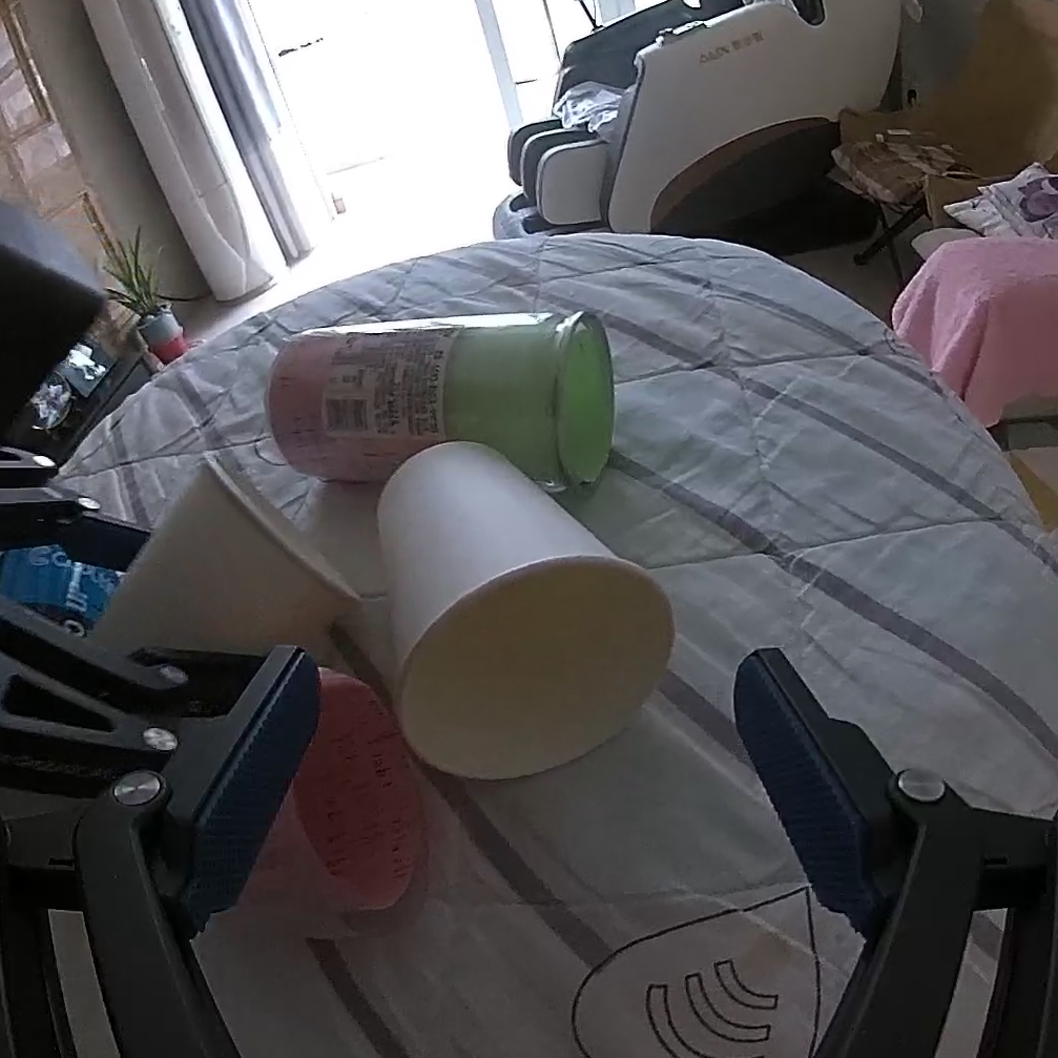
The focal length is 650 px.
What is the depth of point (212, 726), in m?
0.087
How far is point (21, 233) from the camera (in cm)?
7.7
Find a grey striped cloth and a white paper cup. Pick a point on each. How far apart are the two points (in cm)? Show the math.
Grey striped cloth: pixel (608, 953), depth ≈ 12.9 cm
White paper cup: pixel (533, 640), depth ≈ 14.3 cm
Gap in the image plane ≈ 8.3 cm
Depth gap = 14.3 - 12.9 = 1.4 cm
Distance = sqrt(gap in the image plane^2 + depth gap^2) = sqrt(8.3^2 + 1.4^2) = 8.4 cm
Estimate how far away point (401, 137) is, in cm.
267.1
